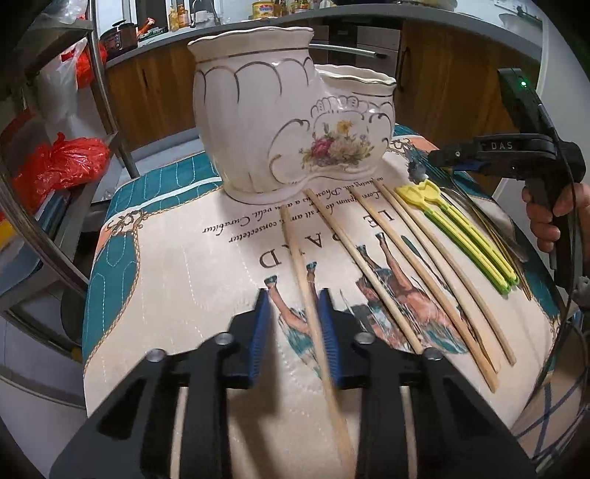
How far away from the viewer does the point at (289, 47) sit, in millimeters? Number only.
94
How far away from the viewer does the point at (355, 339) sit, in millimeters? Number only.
79
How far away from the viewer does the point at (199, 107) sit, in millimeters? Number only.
118
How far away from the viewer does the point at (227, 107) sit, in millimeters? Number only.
110
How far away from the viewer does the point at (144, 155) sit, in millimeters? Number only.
1262
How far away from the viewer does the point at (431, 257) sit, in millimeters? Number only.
146
